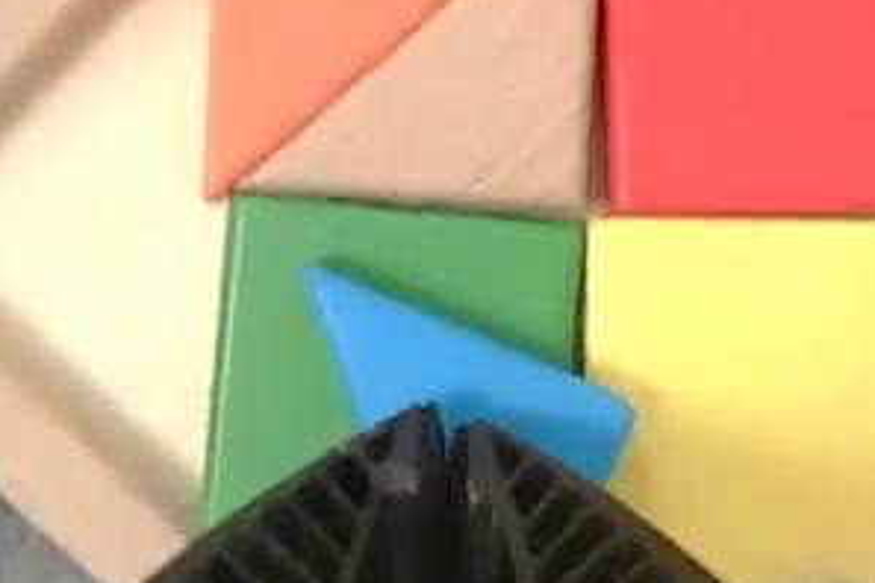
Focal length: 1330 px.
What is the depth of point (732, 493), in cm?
13.7
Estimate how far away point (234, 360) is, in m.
0.13
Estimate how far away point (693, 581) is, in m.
0.10
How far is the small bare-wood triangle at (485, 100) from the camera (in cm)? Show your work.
Physical size ≈ 2.4 cm
Edge pixels: (422, 28), (579, 207)
Size in the image = sqrt((579 - 422)^2 + (207 - 28)^2) = 238 px
Distance from the camera = focal length * physical size / size in the image = 1330 * 2.4 / 238 = 13.4 cm
